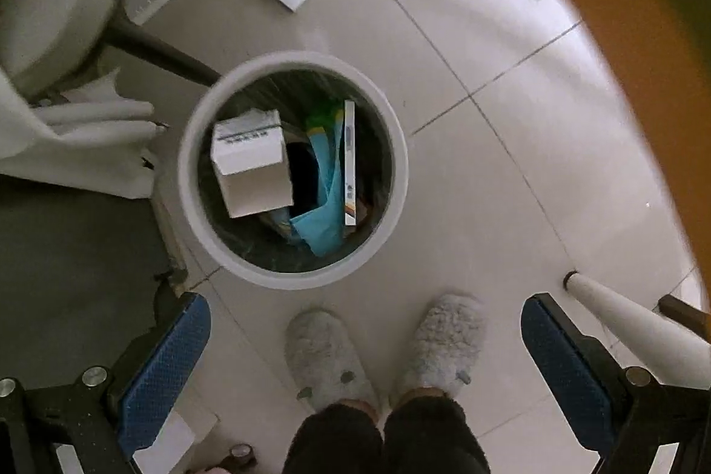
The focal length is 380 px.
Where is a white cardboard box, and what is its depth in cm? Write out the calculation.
Pixel: (253, 166)
Opposite edges: (213, 171), (287, 154)
Size in pixels = √((287 − 213)² + (171 − 154)²) = 76 px
Physical size ≈ 7.5 cm
Depth = focal length × physical size / size in pixels = 380 × 7.5 / 76 = 37.5 cm
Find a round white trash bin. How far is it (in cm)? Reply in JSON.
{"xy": [189, 202], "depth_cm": 37.0}
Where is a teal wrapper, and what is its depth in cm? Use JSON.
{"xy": [323, 220], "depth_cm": 37.4}
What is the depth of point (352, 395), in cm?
56.0
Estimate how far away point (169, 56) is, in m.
0.373
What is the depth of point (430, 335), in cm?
59.1
